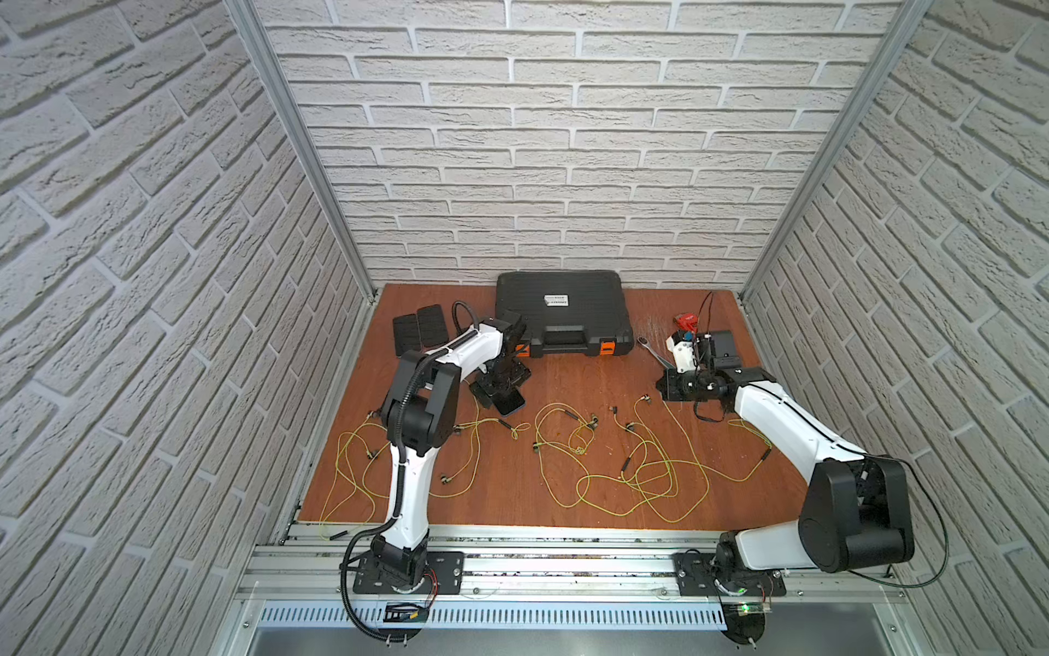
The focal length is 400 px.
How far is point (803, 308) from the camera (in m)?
1.013
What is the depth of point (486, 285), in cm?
125.3
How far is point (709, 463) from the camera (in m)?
0.902
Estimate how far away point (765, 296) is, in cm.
118.3
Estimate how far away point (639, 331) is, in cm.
114.4
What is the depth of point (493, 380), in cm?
89.0
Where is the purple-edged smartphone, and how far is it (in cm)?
(406, 330), 113.2 cm
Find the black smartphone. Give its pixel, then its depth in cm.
(432, 331), 115.1 cm
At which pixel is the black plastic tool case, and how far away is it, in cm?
(557, 307), 109.9 cm
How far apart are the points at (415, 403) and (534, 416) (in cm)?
43.2
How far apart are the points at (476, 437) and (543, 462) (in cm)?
17.0
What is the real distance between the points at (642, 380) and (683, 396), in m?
0.236
